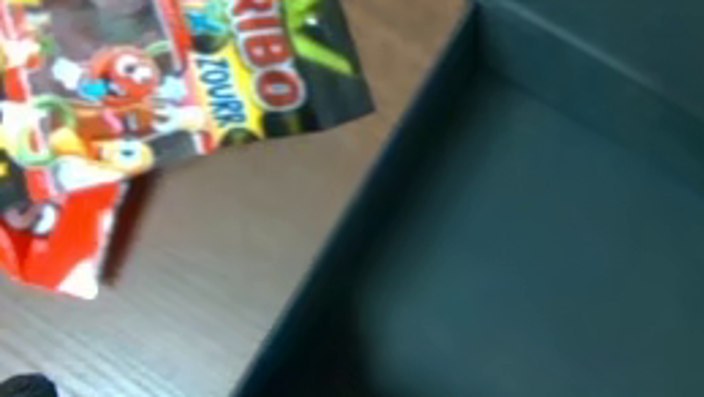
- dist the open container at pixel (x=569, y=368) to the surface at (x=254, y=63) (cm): 18.1
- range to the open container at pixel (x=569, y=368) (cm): 35.3
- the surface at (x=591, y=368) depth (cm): 35.2
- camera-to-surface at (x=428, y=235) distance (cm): 36.9
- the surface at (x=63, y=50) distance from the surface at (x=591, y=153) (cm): 21.6
